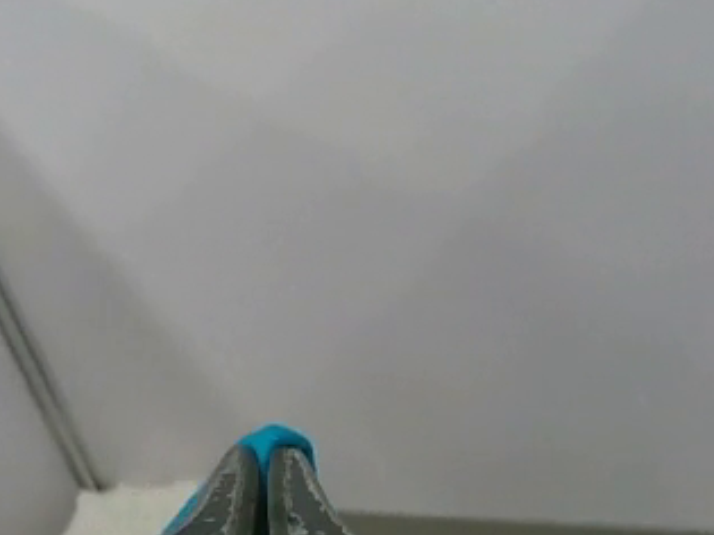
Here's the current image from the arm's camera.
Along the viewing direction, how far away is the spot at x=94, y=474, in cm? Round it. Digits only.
126
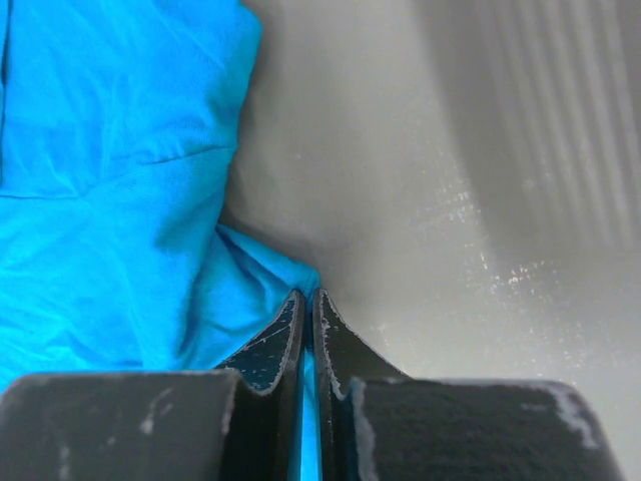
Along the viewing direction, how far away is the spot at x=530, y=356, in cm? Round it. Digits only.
15
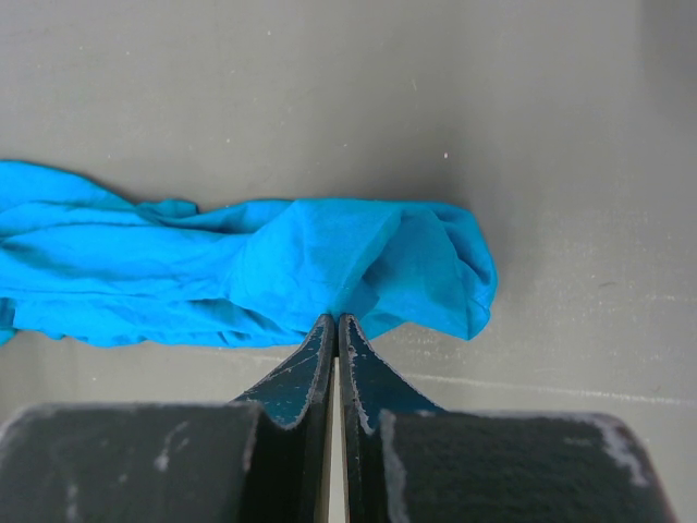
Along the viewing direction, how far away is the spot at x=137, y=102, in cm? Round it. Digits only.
35
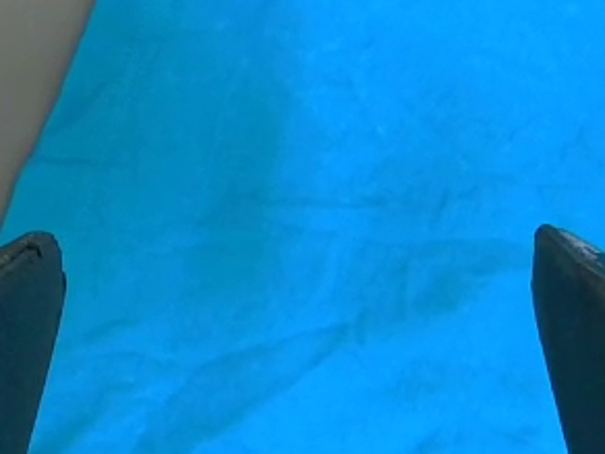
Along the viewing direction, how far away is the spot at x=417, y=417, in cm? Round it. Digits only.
23
